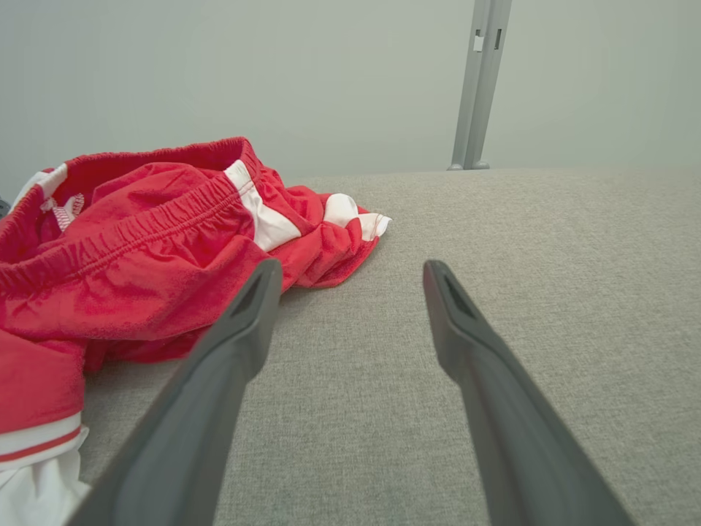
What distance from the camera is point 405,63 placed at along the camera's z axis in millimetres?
603

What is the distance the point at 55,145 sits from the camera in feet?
2.031

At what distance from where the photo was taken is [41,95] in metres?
0.567

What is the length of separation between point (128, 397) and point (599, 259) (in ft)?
1.066

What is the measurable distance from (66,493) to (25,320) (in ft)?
0.247

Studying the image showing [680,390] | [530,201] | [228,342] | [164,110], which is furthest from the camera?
[164,110]

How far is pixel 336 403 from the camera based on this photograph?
0.184m

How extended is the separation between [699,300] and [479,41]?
20.78 inches

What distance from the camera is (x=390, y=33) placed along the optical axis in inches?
22.44

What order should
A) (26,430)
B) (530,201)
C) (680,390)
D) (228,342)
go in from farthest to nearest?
(530,201) > (680,390) > (26,430) > (228,342)

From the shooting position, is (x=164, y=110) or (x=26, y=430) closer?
(x=26, y=430)

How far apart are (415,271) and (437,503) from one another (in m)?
0.145

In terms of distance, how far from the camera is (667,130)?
71.4 cm

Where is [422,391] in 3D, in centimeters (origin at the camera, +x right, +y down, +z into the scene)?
(3.8, 6.7, 18.8)

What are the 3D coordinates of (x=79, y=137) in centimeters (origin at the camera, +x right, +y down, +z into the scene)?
(-49.2, -22.8, 61.7)

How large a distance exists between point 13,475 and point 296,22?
630mm

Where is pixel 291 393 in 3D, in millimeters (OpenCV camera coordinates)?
(-30, 69, 189)

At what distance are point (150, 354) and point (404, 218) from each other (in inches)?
8.69

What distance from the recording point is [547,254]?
27.2 centimetres

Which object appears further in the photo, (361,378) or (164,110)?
(164,110)

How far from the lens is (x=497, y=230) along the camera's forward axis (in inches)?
11.70

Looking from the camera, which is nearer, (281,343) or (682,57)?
(281,343)

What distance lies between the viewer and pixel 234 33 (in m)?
0.551
